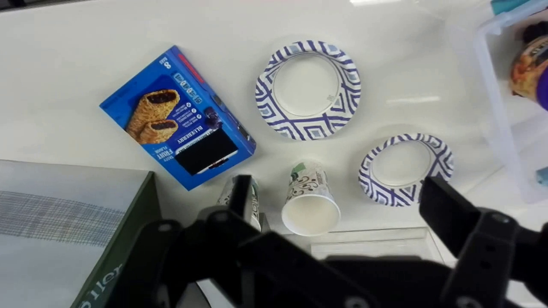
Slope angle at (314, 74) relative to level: 1°
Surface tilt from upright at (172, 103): 88°
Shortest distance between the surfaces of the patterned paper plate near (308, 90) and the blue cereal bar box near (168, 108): 0.036 m
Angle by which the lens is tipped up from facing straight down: 34°
